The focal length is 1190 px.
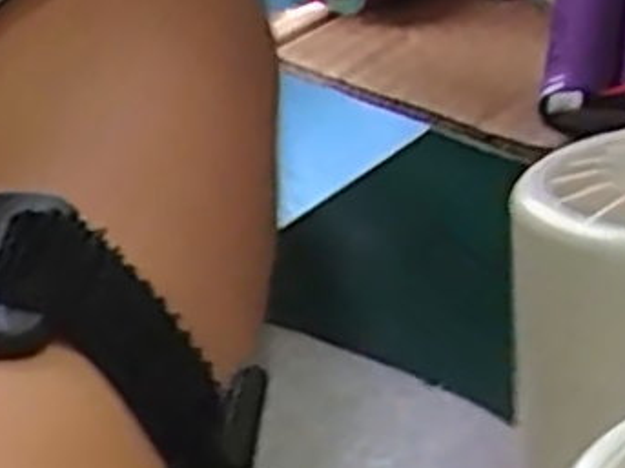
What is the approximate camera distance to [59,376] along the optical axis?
0.137 meters

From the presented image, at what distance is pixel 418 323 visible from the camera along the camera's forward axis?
26.1 cm

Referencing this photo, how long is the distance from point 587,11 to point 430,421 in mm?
131

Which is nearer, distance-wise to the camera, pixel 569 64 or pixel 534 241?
pixel 534 241

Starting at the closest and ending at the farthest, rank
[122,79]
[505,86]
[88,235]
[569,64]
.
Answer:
1. [88,235]
2. [122,79]
3. [569,64]
4. [505,86]

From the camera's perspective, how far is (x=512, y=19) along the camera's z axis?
35.4 centimetres

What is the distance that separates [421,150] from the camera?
1.039ft

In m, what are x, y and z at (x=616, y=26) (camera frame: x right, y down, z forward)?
(0.075, -0.051, 0.294)

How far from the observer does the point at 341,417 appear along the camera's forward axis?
0.214m

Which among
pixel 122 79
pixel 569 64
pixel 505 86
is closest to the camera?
pixel 122 79

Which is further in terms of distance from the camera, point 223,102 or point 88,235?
point 223,102

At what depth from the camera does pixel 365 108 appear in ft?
1.080

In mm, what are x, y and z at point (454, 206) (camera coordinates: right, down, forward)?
(36, -7, 299)

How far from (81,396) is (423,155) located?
0.625ft

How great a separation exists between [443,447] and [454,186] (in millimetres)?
112

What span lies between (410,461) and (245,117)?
0.079 metres

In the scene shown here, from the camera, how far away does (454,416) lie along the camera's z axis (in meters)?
0.213

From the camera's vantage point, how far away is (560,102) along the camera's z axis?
283 millimetres

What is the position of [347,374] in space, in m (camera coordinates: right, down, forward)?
(0.007, 0.027, 0.227)

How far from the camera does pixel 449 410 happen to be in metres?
0.215

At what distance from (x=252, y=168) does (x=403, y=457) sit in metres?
0.066

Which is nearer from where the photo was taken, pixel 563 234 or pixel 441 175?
pixel 563 234
